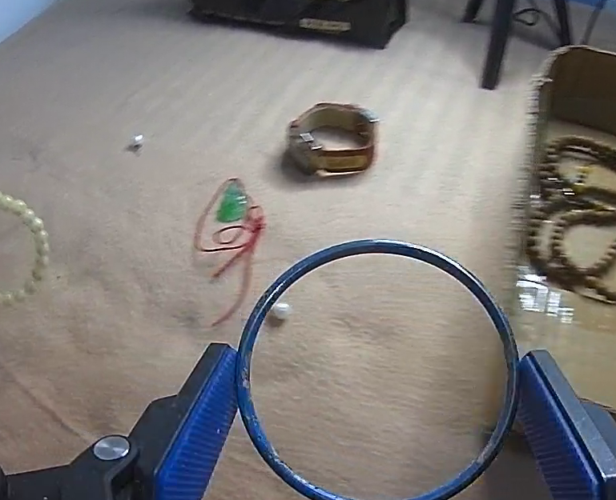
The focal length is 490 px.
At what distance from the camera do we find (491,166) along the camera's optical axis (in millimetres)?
304

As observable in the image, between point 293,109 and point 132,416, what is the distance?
245 mm

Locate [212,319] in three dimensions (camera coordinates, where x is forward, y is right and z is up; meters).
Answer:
(0.248, -0.049, -0.036)

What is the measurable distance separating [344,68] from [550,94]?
0.568ft

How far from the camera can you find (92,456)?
0.076 m

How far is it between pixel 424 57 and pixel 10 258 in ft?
1.212

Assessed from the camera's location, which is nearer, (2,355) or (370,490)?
(370,490)

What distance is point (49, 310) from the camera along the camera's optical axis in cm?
25.9

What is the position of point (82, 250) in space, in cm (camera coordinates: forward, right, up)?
(28.6, -14.1, -0.2)

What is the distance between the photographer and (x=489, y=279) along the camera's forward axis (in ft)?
0.810

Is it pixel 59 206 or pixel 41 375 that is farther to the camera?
pixel 59 206

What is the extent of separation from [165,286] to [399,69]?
10.39 inches

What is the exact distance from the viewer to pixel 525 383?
104 millimetres

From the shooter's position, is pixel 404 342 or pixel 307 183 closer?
pixel 404 342

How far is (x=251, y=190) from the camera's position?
12.02 inches

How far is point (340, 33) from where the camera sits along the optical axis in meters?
0.419

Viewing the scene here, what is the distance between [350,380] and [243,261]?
91mm

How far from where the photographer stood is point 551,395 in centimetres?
9.0

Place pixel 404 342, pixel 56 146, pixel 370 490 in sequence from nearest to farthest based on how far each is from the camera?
pixel 370 490 < pixel 404 342 < pixel 56 146

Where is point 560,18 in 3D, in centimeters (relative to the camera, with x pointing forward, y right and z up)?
(37.7, 23.0, 21.6)

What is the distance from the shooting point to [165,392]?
224mm

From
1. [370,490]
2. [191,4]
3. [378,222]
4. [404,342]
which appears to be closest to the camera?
[370,490]

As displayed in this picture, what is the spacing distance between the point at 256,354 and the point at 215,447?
0.135 m
